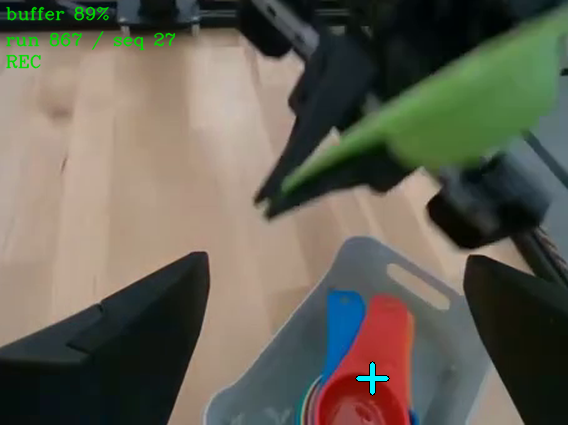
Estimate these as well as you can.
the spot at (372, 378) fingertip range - 20 cm
